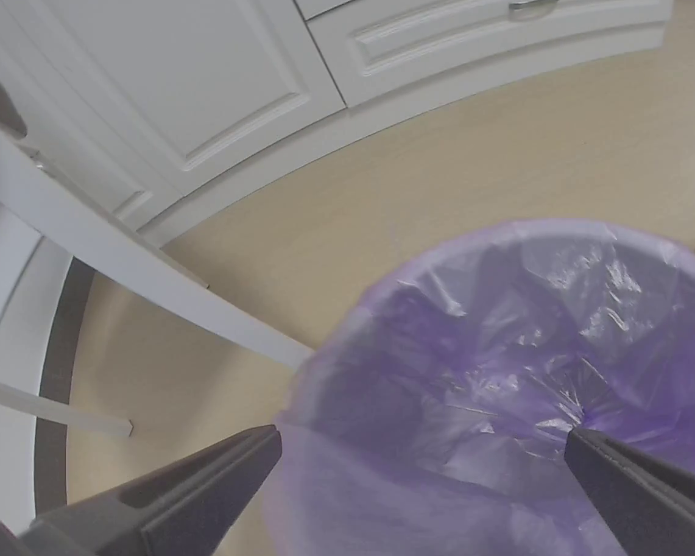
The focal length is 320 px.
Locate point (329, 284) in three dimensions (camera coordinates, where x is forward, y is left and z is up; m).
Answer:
(0.492, 0.029, -0.009)

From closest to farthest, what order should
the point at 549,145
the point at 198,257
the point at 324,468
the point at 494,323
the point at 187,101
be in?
the point at 324,468
the point at 494,323
the point at 549,145
the point at 187,101
the point at 198,257

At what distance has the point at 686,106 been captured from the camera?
33.2cm

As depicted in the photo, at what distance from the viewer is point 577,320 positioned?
0.459 ft

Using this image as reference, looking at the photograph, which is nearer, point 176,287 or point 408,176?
point 176,287

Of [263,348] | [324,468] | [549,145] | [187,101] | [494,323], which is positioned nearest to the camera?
[324,468]

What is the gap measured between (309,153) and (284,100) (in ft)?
0.442

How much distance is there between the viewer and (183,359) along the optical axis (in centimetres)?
56.4

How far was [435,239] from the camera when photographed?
1.459 ft

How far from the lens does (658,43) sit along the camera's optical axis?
1.339ft

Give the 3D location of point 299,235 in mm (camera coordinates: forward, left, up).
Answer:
(576, 88, 77)

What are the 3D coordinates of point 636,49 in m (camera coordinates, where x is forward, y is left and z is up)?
(0.435, -0.648, 0.561)

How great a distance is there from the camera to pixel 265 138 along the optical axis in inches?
23.55

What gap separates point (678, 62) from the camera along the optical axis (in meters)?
0.379

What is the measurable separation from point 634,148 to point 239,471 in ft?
2.045

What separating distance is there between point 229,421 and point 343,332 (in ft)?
1.316

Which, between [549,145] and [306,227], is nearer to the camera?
[549,145]

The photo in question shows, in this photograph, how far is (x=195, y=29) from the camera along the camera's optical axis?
40.8 centimetres

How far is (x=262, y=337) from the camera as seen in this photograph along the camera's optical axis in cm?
27.3

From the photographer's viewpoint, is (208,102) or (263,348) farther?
(208,102)

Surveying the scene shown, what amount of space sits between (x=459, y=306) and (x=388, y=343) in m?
0.041

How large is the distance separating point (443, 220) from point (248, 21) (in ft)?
1.457

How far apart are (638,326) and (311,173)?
63.3 centimetres
